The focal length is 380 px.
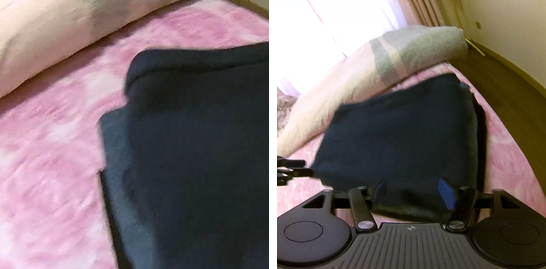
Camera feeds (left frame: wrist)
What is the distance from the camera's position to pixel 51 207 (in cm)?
38.3

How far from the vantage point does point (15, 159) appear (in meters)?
0.425

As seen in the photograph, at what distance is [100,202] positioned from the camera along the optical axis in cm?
38.2

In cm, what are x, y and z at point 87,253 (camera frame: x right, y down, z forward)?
(-4.7, 11.2, 34.5)

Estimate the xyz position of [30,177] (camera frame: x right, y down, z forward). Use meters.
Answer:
(-0.118, 0.044, 0.409)

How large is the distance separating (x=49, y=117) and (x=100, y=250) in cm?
18.9

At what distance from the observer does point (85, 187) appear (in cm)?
39.7

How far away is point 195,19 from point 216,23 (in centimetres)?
3.2

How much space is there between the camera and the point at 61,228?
0.365 m

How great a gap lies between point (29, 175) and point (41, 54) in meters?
0.146

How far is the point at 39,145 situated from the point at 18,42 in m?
0.125

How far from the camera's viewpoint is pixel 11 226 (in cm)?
36.9

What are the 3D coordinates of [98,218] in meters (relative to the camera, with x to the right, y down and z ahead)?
(-0.038, 0.083, 0.371)

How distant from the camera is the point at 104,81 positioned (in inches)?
19.50

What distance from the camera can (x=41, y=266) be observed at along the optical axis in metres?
0.338

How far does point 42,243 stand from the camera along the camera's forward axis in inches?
13.99
